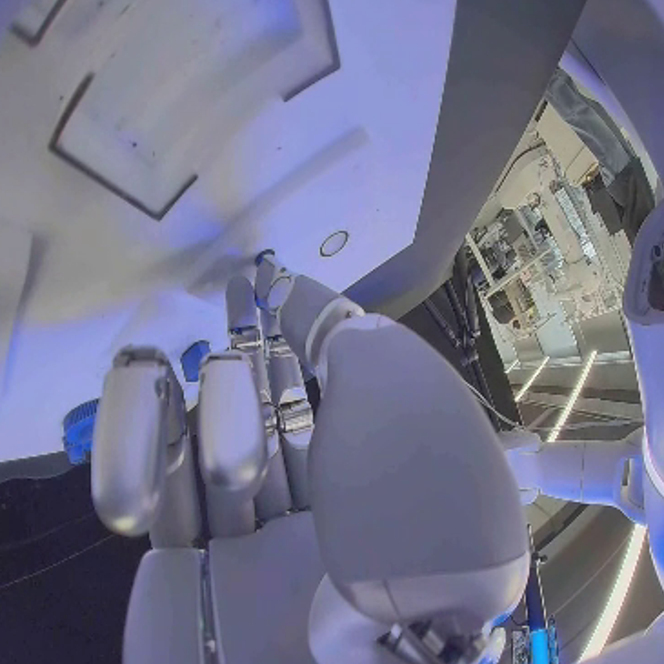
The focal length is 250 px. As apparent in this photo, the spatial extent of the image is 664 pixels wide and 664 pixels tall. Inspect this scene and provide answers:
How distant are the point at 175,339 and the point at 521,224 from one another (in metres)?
4.04

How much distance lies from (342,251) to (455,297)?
63.8cm

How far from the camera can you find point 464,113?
12.2cm

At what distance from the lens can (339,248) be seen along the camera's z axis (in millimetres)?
179

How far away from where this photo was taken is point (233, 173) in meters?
0.09

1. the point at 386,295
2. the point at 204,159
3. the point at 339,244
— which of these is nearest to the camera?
the point at 204,159

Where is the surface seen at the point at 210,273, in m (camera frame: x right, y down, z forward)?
(-0.066, -0.026, 0.123)

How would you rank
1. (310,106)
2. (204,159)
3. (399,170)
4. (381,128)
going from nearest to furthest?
(204,159)
(310,106)
(381,128)
(399,170)

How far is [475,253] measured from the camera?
9.062ft

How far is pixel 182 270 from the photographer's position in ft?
0.36

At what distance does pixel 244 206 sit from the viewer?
0.337 feet

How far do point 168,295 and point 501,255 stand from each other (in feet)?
13.03

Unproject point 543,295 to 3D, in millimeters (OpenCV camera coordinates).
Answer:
(3098, -512, 2833)

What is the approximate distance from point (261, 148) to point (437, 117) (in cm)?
10.2

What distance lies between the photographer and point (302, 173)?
106 mm

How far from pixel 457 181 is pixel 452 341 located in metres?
0.53

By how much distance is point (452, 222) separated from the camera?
10.94 inches

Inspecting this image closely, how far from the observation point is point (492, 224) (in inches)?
119.98

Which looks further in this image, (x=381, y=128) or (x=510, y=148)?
(x=510, y=148)

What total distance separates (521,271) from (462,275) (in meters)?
3.18

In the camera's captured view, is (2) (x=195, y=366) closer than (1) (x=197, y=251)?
No

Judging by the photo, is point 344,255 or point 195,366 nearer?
point 195,366

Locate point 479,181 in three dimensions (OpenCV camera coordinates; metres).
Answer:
(0.153, -0.131, 0.217)
